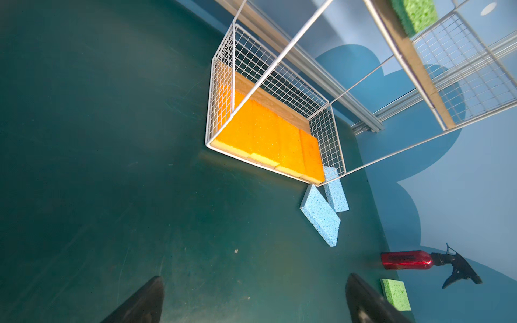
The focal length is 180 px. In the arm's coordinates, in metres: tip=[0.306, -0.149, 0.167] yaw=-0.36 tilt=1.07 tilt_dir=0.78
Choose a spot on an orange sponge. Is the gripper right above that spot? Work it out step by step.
Orange sponge: at (313, 174)
Where the gripper would land: (169, 278)
Offset right in the picture ~ 0.251 m
Offset up in the picture ~ 0.181 m
Picture right, in the arm's axes = (cos(yaw), sin(yaw)) = (cos(-0.36), sin(-0.36)) = (0.936, -0.352)
Picture up, in the arm's axes = (-sin(yaw), cos(yaw)) = (0.352, 0.936)
Move = offset right * picture right + offset up * picture up = 0.251 * (0.936, -0.352) + 0.181 * (0.352, 0.936) = (0.299, 0.081) m
New position = tip + move = (0.306, -0.149) + (0.299, 0.081) = (0.605, -0.068) m
Length of the move = sqrt(0.299**2 + 0.081**2) = 0.310 m
Lined up (within 0.02 m)? 0.310 >= 0.02, so no
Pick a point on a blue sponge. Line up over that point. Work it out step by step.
Blue sponge: at (315, 206)
Where the gripper would land: (169, 278)
Offset right in the picture ~ 0.273 m
Offset up in the picture ~ 0.122 m
Picture right, in the arm's axes = (cos(yaw), sin(yaw)) = (cos(-0.36), sin(-0.36)) = (0.936, -0.352)
Picture up, in the arm's axes = (-sin(yaw), cos(yaw)) = (0.352, 0.936)
Move = offset right * picture right + offset up * picture up = 0.273 * (0.936, -0.352) + 0.122 * (0.352, 0.936) = (0.298, 0.018) m
New position = tip + move = (0.306, -0.149) + (0.298, 0.018) = (0.604, -0.131) m
Length of the move = sqrt(0.298**2 + 0.018**2) = 0.299 m
Lined up before moving (within 0.02 m)? 0.299 >= 0.02, so no
